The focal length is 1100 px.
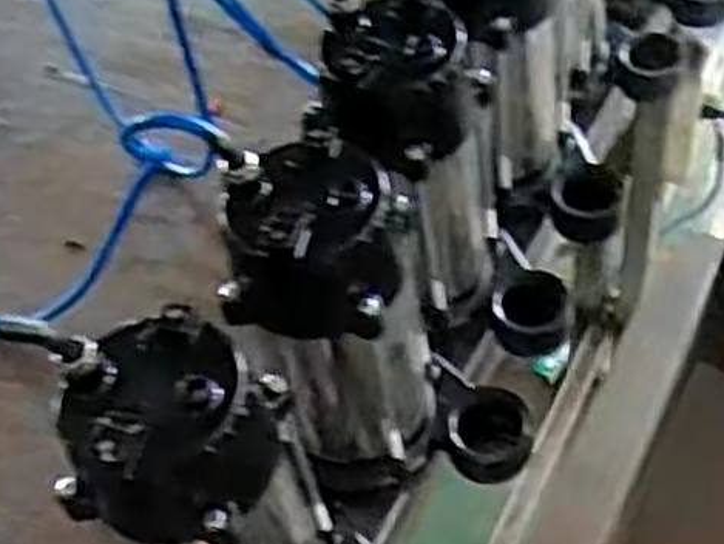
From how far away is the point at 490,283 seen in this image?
2.550ft

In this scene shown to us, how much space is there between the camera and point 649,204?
1290mm

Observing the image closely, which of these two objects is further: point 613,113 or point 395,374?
point 613,113

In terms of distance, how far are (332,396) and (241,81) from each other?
431 millimetres

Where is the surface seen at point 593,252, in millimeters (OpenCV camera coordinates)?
(317, -27, 1488)

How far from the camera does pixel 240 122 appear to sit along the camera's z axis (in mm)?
960

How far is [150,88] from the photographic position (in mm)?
1079

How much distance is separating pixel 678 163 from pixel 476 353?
561 mm

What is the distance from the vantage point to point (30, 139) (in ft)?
3.131

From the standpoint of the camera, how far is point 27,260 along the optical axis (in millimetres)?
885

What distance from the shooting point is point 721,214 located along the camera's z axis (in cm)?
186.9

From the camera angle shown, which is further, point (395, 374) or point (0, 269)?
point (0, 269)

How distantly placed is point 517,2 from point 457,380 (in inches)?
9.80

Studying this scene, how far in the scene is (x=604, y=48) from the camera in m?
0.894

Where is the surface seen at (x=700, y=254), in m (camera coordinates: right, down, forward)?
(0.250, -0.013, 0.798)

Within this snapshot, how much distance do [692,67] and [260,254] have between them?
0.743 metres

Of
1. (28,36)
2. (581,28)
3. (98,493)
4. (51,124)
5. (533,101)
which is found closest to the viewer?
(98,493)

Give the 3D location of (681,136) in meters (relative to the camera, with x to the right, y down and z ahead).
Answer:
(0.355, -0.150, 1.201)

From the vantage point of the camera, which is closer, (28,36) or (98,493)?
(98,493)

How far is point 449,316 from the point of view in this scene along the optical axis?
0.759 m

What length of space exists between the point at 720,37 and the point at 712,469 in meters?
1.143

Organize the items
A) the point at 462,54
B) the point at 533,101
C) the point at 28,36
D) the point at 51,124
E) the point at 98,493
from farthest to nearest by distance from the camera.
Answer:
the point at 28,36 → the point at 51,124 → the point at 533,101 → the point at 462,54 → the point at 98,493

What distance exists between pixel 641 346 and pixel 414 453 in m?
0.174
